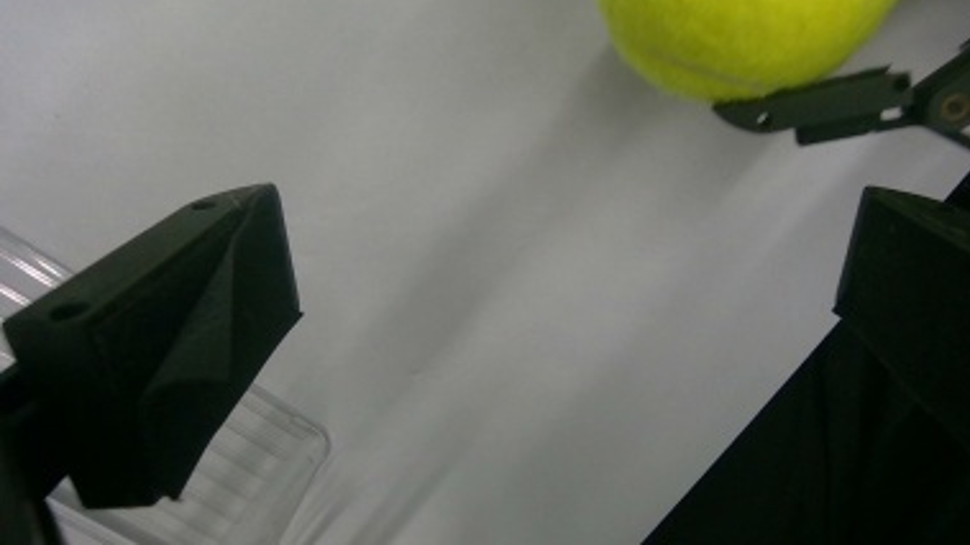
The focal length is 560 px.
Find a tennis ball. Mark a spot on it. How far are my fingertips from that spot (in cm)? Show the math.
Where the fingertips would meet: at (593, 269), depth ≈ 11.2 cm
Tennis ball: at (740, 11), depth ≈ 10.2 cm
Forward = object depth − fingertip depth = 10.2 − 11.2 = -1.0 cm
Right of the fingertips ≈ 2.6 cm
Down from the fingertips ≈ -4.8 cm
Straight-line distance = √(forward² + right² + down²) = √((-1.0)² + 2.6² + (-4.8)²) = 5.5 cm
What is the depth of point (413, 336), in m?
0.20
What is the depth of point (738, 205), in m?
0.20
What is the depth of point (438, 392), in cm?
20.1
